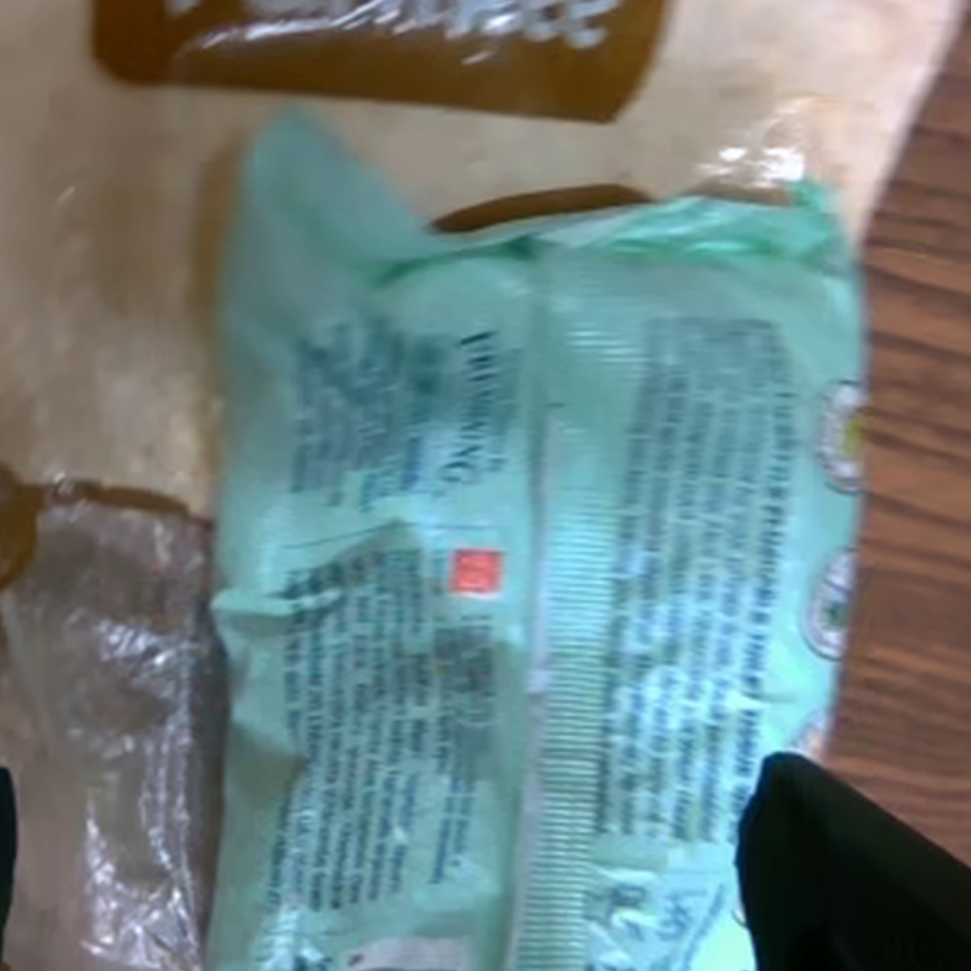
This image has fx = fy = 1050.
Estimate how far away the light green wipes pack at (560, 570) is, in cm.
11.9
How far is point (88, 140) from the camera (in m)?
0.113
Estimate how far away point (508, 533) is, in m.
0.116
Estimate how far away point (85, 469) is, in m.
0.122
